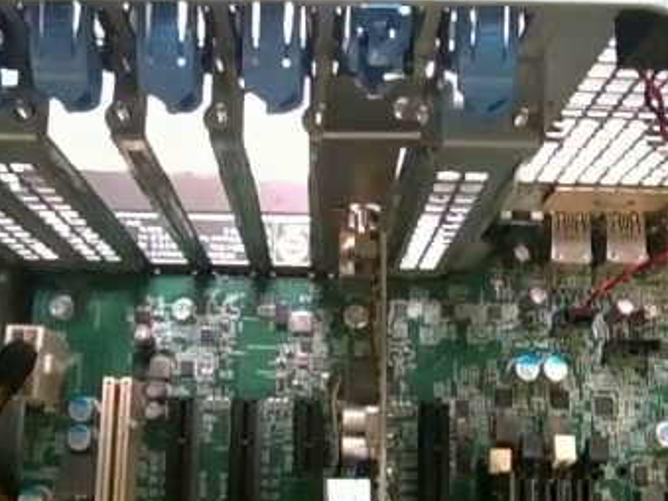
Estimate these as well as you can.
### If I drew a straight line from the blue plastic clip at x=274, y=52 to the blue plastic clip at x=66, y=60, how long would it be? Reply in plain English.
approx 1.6 inches

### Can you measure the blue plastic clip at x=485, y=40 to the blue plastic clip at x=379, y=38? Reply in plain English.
approx 0.8 inches

